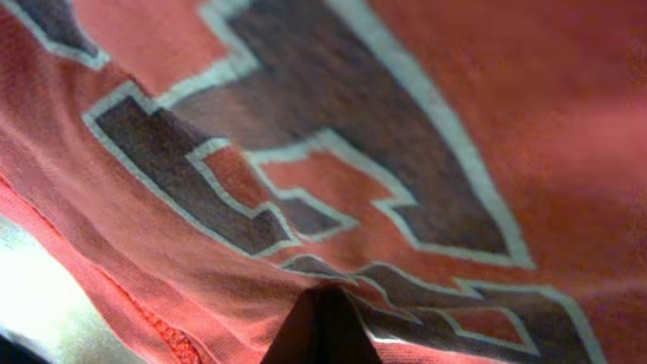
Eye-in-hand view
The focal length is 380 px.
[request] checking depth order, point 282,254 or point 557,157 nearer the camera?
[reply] The nearer one is point 557,157.
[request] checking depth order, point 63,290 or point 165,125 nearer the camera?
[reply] The nearer one is point 165,125.
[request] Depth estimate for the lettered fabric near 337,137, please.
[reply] Depth: 0.071 m.
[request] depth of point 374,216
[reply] It's about 0.078 m away.
